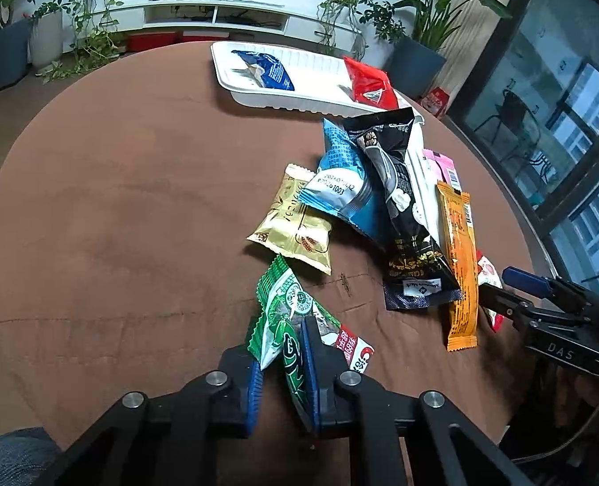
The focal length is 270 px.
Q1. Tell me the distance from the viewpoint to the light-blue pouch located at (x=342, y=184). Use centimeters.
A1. Around 18.9 centimeters.

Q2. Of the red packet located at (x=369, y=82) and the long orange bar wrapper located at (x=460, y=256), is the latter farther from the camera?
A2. Nope.

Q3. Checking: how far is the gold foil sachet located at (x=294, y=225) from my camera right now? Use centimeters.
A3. Around 18.6 centimeters.

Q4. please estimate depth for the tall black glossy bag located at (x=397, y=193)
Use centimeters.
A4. Around 17.8 centimeters.

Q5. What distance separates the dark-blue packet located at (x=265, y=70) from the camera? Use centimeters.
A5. Around 29.6 centimeters.

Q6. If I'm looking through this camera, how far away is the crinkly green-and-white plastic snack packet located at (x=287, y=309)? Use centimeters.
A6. Around 12.2 centimeters.

